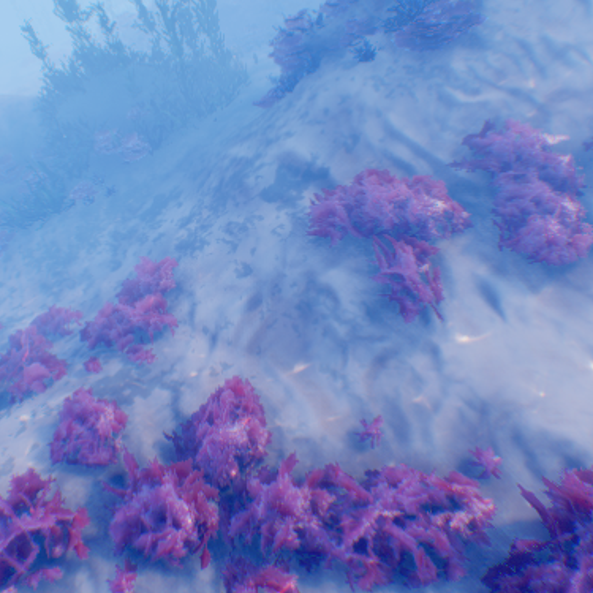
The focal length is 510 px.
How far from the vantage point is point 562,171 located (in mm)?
8956

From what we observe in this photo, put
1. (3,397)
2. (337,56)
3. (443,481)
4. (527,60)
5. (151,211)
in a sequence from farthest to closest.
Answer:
(151,211)
(337,56)
(527,60)
(3,397)
(443,481)

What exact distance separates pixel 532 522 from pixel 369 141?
712 cm

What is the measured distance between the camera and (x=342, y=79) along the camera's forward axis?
38.0 feet

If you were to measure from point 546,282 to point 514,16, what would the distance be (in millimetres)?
5916

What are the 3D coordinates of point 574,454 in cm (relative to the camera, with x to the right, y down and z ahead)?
(335, 187, 733)

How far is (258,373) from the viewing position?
868cm

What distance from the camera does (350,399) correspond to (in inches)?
318

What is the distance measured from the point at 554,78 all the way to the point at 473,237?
12.7ft

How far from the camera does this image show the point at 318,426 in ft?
25.9

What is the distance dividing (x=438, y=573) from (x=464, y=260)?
4.63m

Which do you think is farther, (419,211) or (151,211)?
(151,211)

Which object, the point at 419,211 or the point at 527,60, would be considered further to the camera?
the point at 527,60

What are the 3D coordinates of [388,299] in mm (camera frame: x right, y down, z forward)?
(1434, -15, 8797)

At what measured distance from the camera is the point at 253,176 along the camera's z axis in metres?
11.9

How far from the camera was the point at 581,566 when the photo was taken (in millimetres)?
5565

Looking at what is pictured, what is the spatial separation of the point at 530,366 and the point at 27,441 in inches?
291

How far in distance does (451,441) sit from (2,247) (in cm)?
1523

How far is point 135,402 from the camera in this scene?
26.8 feet

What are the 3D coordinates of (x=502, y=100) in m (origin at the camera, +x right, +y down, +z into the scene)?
(3.94, -3.89, 10.21)

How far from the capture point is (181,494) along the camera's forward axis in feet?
20.9

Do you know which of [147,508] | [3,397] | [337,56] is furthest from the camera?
[337,56]
